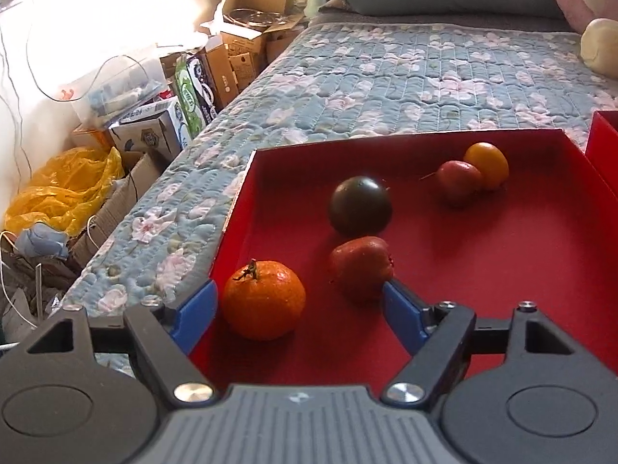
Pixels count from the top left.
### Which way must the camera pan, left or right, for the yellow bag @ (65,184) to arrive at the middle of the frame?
left

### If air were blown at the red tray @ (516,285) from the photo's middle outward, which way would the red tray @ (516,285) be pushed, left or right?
right

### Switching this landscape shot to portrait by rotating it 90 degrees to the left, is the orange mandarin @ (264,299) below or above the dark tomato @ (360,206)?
below

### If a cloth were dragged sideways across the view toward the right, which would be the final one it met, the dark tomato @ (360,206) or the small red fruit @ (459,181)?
the small red fruit

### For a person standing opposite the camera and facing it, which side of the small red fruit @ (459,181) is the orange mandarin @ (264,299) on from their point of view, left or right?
right

